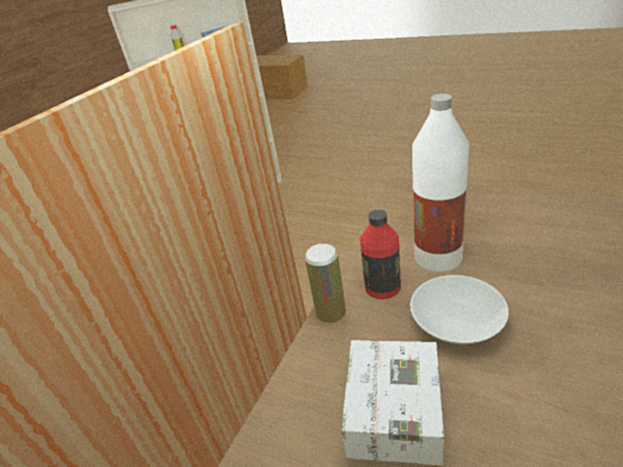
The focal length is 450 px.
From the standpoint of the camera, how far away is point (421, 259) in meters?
0.842

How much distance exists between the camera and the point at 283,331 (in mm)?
1496

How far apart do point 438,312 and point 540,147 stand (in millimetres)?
2061

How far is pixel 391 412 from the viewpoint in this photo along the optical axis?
551 millimetres

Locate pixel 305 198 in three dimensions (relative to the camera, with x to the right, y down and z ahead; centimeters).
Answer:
(-3.3, -17.9, 235.6)

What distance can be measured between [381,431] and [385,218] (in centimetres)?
32.3

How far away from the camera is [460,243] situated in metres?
0.816

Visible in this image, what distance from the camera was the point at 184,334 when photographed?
3.405 feet

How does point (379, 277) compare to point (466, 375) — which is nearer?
point (466, 375)

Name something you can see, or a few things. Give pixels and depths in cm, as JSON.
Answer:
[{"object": "bowl", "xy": [458, 309], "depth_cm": 74.7}, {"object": "can", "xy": [325, 282], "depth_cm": 71.3}, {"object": "bottle", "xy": [381, 257], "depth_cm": 74.2}]

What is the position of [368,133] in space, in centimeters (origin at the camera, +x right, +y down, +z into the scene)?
(36.3, -63.6, 289.9)

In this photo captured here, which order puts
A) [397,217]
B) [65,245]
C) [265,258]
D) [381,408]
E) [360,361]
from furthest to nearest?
[265,258] → [397,217] → [65,245] → [360,361] → [381,408]

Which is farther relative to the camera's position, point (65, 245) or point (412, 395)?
point (65, 245)

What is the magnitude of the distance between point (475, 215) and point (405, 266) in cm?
21.8

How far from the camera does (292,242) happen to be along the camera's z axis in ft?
6.756

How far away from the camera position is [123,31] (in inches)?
81.02

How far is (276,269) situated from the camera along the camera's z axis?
1395 millimetres

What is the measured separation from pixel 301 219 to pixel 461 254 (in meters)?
1.408
